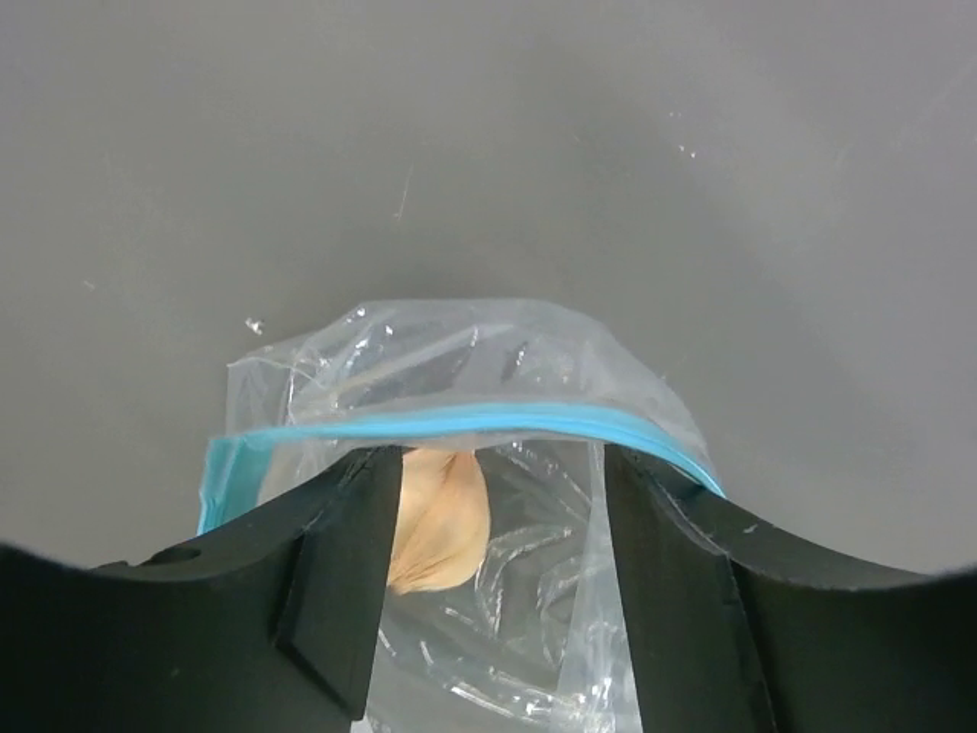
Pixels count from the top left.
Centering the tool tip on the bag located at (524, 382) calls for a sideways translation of 0.3 inches to the right.
